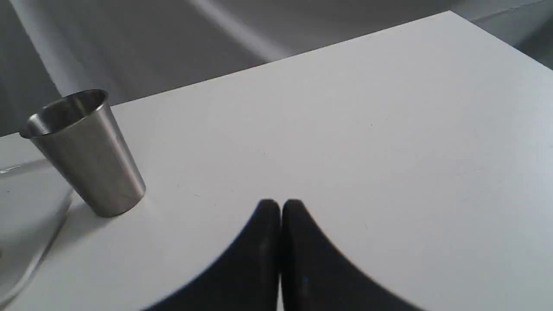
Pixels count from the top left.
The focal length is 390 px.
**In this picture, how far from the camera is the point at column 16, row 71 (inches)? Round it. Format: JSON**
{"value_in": 53}

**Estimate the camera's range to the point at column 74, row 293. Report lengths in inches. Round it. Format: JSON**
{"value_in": 15}

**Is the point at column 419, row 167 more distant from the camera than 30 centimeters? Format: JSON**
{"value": true}

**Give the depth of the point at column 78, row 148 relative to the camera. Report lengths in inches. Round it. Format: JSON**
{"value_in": 16}

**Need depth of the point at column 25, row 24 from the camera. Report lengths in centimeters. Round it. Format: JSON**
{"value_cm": 125}

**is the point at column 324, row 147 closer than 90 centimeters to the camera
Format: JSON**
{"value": true}

